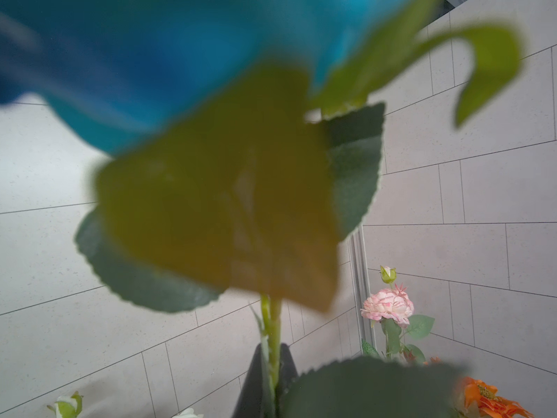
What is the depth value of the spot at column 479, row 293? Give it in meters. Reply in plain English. The spot at column 479, row 293 appears at a camera distance of 0.473 m.
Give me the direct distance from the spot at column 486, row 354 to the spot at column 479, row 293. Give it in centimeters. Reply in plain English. Straight-line distance, the spot at column 486, row 354 to the spot at column 479, row 293: 12.2 cm.
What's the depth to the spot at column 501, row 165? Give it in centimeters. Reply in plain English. Along the camera's viewing axis, the spot at column 501, row 165 is 42.3 cm out.
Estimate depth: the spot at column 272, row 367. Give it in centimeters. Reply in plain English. The spot at column 272, row 367 appears at a camera distance of 7.6 cm.
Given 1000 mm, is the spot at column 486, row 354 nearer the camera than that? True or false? True.
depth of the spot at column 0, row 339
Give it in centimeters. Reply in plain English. Along the camera's viewing axis, the spot at column 0, row 339 is 29.6 cm out.
